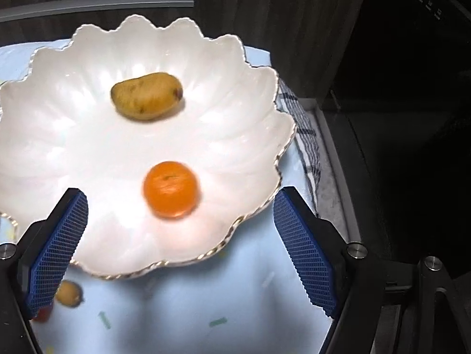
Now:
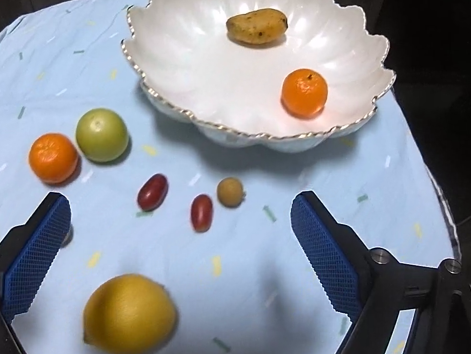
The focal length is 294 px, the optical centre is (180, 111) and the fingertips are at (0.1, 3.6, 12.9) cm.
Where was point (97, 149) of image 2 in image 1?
out of view
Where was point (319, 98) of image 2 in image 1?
[186, 199]
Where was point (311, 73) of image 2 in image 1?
[177, 169]
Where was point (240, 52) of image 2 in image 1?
[122, 128]
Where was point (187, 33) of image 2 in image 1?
[71, 104]
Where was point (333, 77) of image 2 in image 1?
[221, 164]
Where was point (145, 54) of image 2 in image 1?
[12, 137]
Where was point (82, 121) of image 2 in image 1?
out of view
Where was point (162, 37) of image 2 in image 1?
[42, 109]
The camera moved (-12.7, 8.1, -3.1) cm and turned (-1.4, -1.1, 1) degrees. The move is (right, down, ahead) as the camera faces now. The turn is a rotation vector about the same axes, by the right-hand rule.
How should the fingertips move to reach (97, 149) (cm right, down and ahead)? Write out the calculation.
Match in image 1: out of view, so can't triangulate
Depth by eye ≈ 24.0 cm
Right of the camera ≈ -7.0 cm
Down from the camera ≈ 3.1 cm
From the fingertips = (right, down, depth) - fingertips = (-7.0, 3.1, 24.0) - (0.1, 3.6, 12.9) = (-7.1, -0.5, 11.1) cm
Between the fingers? no
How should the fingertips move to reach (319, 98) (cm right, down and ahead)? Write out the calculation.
Match in image 1: (186, 199)
Lens distortion: too large to triangulate
Depth by eye ≈ 25.5 cm
Right of the camera ≈ 13.1 cm
Down from the camera ≈ -1.2 cm
From the fingertips = (right, down, depth) - fingertips = (13.1, -1.2, 25.5) - (0.1, 3.6, 12.9) = (13.0, -4.8, 12.6) cm
Between the fingers? no
